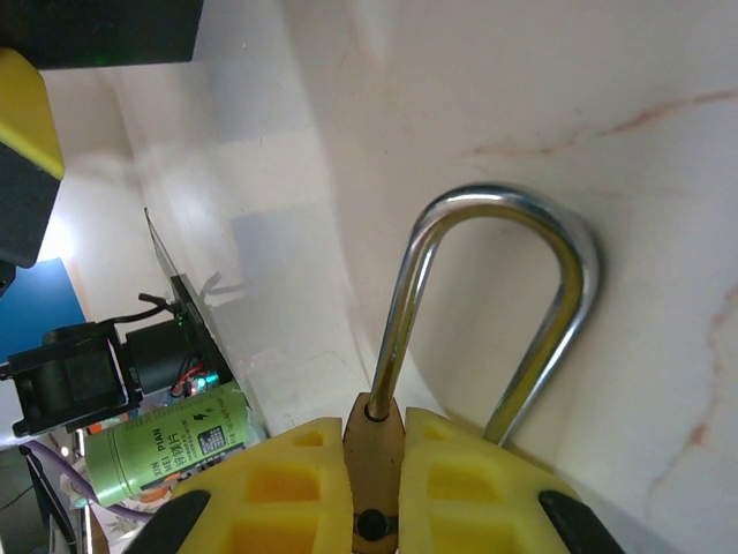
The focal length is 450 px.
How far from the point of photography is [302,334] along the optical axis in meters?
0.163

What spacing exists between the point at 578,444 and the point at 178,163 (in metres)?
0.300

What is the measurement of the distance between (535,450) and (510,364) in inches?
0.58

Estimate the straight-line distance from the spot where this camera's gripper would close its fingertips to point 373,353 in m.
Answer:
0.026

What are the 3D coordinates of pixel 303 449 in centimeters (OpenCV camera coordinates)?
(-1.1, 2.9, 7.5)

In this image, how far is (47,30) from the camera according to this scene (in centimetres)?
14.8

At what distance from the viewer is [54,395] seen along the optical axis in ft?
1.188

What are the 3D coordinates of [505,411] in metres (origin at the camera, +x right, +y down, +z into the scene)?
(0.022, 0.022, 0.073)

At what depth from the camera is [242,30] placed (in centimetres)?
13.2

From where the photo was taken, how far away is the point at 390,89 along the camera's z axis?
7.9 cm

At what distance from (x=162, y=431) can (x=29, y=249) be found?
19.3 cm

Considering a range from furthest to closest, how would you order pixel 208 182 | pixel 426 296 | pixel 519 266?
pixel 208 182 > pixel 426 296 > pixel 519 266

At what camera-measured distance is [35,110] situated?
0.484 feet

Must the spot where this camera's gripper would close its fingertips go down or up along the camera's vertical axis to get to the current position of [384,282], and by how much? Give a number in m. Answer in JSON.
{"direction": "up", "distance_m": 0.033}

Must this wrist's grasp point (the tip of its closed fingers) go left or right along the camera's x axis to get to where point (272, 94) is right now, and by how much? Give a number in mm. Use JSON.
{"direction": "left", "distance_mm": 27}

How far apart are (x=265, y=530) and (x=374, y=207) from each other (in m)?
0.061

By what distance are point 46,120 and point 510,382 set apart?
0.169m

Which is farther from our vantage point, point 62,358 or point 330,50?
point 62,358

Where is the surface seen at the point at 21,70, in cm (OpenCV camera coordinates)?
(-11.4, -6.8, 14.8)

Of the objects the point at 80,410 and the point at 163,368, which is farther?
the point at 163,368

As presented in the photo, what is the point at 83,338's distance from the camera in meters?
0.382

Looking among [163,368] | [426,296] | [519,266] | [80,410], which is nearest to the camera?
[519,266]

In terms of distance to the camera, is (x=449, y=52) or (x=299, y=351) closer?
(x=449, y=52)

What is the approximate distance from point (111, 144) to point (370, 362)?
2.136 ft

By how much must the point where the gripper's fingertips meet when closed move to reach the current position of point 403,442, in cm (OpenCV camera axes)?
(0.5, -0.2, -0.8)

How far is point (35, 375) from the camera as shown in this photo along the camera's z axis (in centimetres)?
35.9

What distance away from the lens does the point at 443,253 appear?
0.078 m
